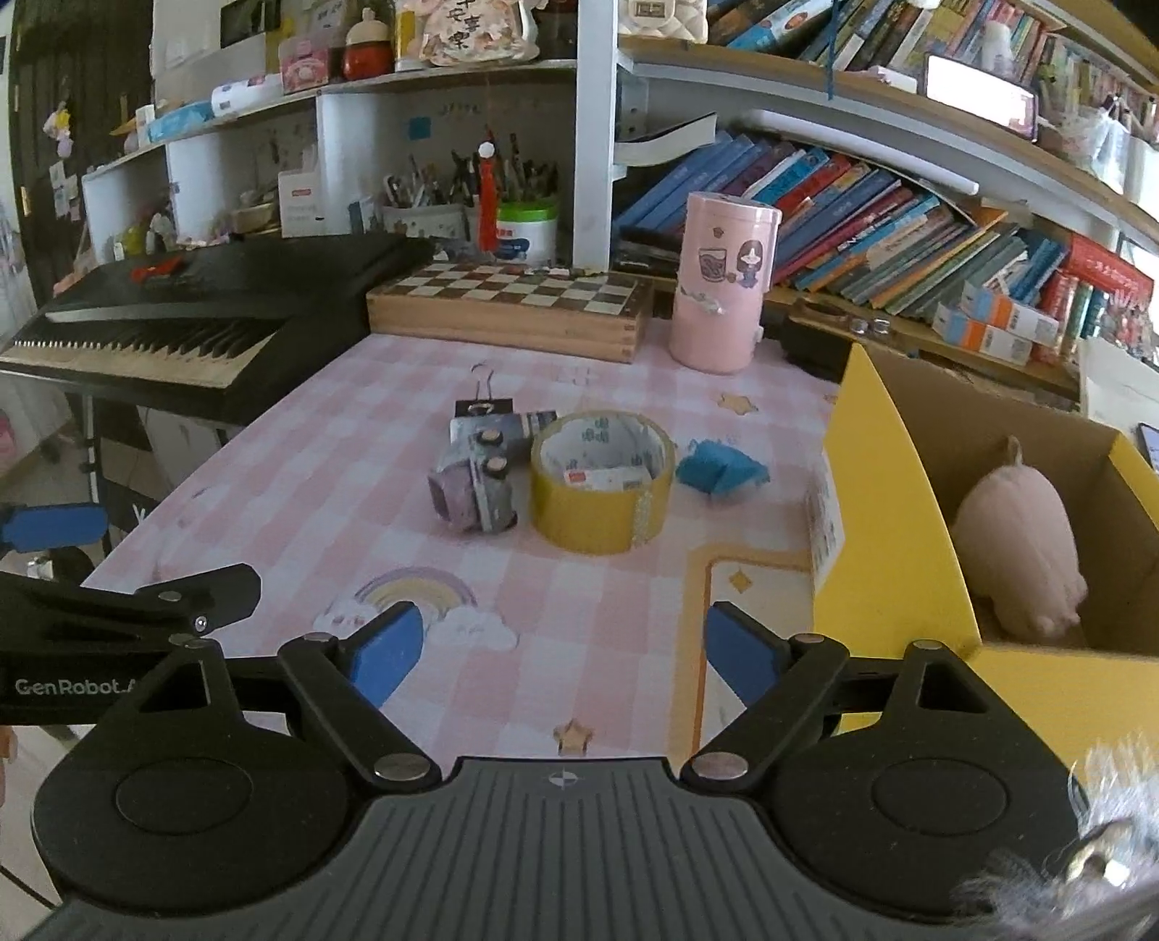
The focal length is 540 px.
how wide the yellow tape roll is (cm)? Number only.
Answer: 7.7
